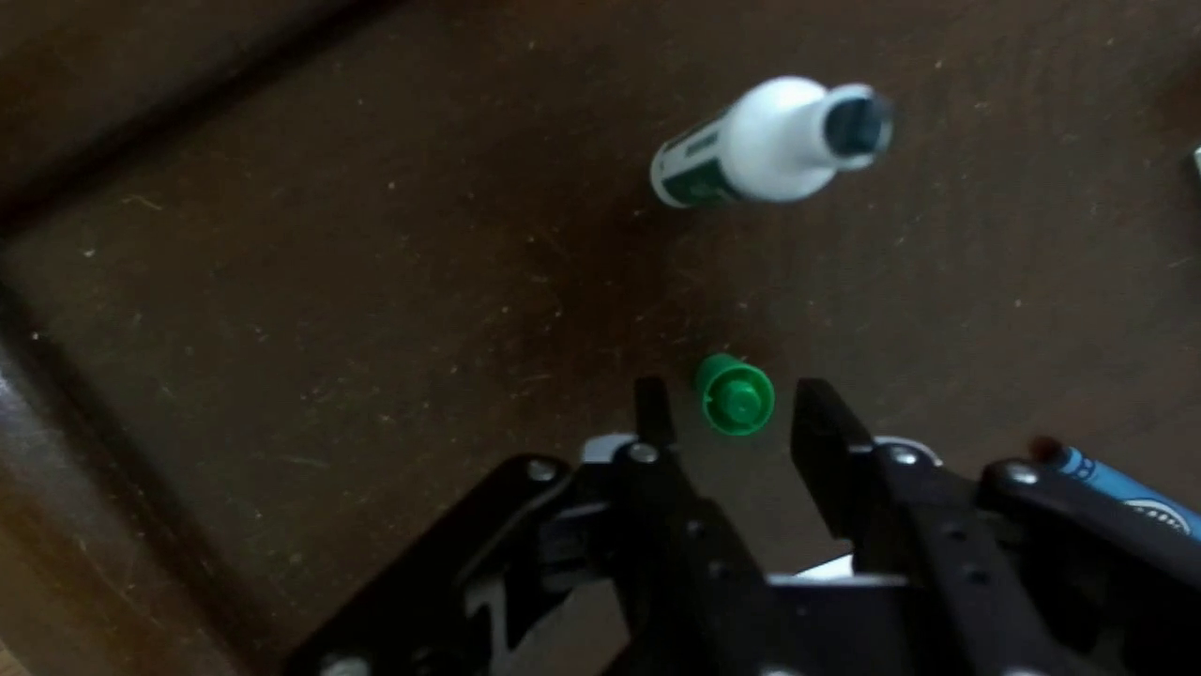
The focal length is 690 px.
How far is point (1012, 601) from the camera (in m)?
0.082
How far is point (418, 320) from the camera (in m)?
0.191
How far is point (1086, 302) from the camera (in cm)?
19.9
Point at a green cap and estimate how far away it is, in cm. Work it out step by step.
Pixel: (736, 388)
Edge pixels: (717, 428), (747, 364)
Apparent size = √((747 - 717)² + (428 - 364)²) = 71 px
Actual size ≈ 1.8 cm
Depth = focal length · actual size / apparent size = 690 · 1.8 / 71 = 17.5 cm
